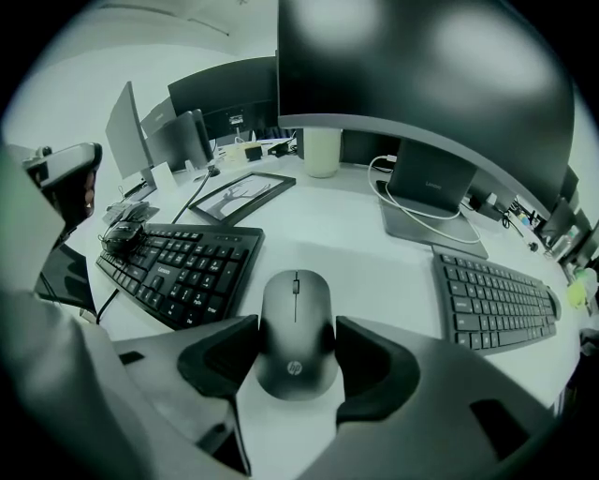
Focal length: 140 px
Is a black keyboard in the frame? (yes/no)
yes
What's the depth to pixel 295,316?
around 88 millimeters
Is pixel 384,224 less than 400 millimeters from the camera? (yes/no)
yes
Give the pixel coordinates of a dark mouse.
295,334
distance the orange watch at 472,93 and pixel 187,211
I can't find the orange watch in this picture.
